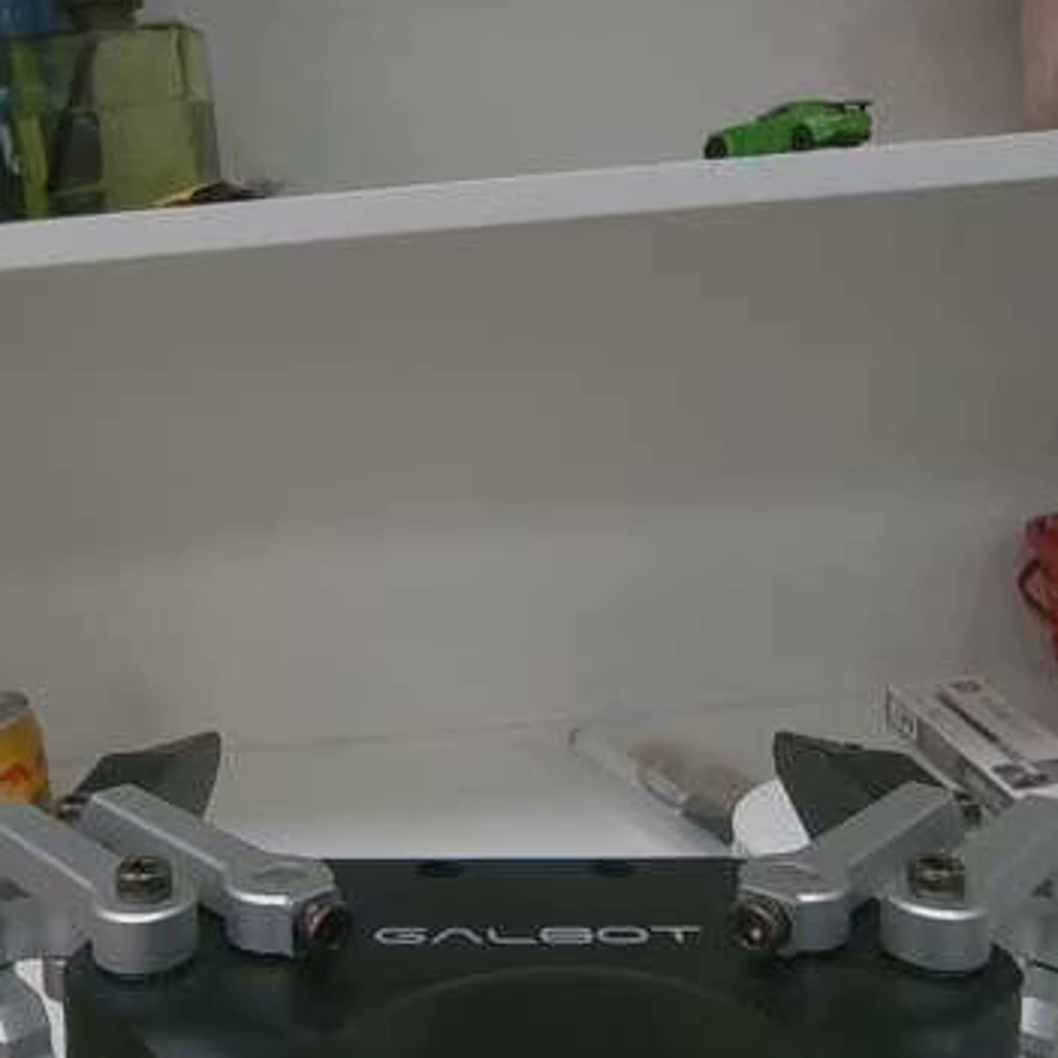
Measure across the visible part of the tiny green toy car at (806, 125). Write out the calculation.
Actual span ≈ 7.4 cm
Opposite edges: (710, 136), (869, 119)
Apparent span = √((869 − 710)² + (136 − 119)²) = 160 px
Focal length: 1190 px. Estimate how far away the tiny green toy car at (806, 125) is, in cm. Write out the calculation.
Depth = focal length × actual span ÷ apparent span = 1190 × 7.4 ÷ 160 = 55.0 cm
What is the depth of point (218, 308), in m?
0.72
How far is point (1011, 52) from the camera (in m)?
0.69
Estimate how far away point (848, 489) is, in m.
0.75
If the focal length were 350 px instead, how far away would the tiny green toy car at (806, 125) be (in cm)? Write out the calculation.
Depth = focal length × actual span ÷ apparent span = 350 × 7.4 ÷ 160 = 16.2 cm
